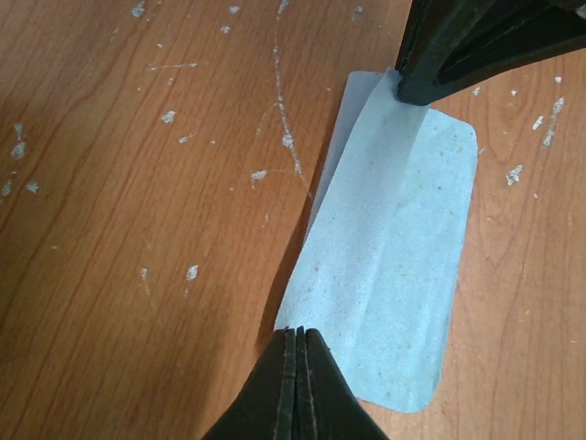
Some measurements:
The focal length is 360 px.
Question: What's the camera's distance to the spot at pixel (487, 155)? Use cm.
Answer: Around 17.2 cm.

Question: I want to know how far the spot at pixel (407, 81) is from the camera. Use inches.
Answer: 5.4 in from the camera.

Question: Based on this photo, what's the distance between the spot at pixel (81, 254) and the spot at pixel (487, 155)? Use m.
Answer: Somewhere around 0.185 m.

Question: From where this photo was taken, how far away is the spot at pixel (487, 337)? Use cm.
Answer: Looks like 15.1 cm.

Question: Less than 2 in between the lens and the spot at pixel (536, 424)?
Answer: no

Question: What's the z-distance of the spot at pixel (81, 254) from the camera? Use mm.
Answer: It's roughly 136 mm from the lens.

